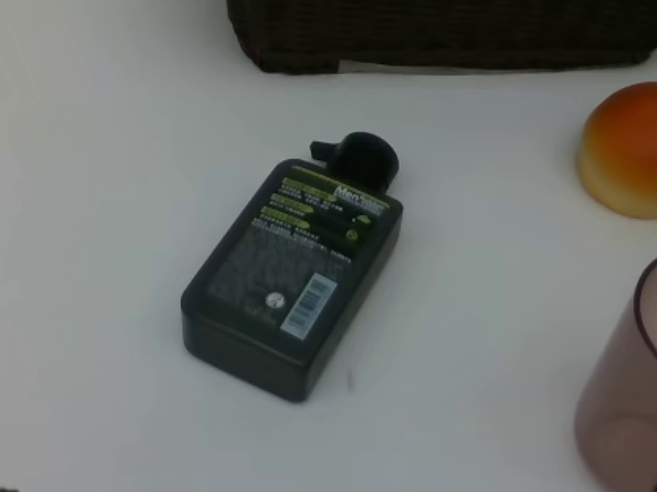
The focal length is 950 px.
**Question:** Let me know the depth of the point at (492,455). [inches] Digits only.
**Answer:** 15.8

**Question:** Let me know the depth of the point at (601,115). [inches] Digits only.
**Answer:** 19.1

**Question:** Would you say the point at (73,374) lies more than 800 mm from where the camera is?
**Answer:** Nope.

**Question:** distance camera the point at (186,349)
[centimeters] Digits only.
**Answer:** 42.0

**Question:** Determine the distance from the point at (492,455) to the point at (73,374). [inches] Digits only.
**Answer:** 7.2

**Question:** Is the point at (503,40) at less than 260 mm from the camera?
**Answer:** Nope.

